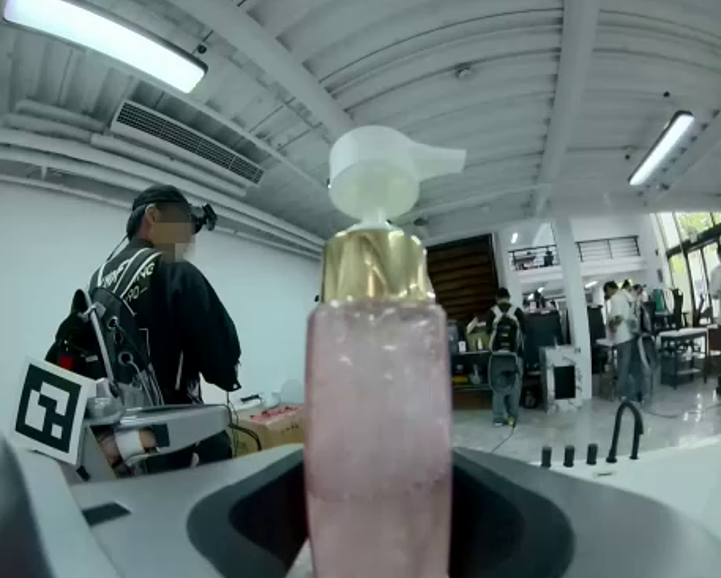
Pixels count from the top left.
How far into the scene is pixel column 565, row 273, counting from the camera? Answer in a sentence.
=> Pixel column 565, row 273 is at a depth of 262.7 cm.
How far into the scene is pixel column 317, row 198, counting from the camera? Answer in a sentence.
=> Pixel column 317, row 198 is at a depth of 275.0 cm.
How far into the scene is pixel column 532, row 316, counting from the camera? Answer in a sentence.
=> Pixel column 532, row 316 is at a depth of 290.7 cm.
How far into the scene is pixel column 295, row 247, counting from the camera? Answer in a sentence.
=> Pixel column 295, row 247 is at a depth of 314.3 cm.
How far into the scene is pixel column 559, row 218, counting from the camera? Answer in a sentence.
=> Pixel column 559, row 218 is at a depth of 272.8 cm.
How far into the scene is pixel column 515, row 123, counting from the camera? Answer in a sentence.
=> Pixel column 515, row 123 is at a depth of 166.0 cm.
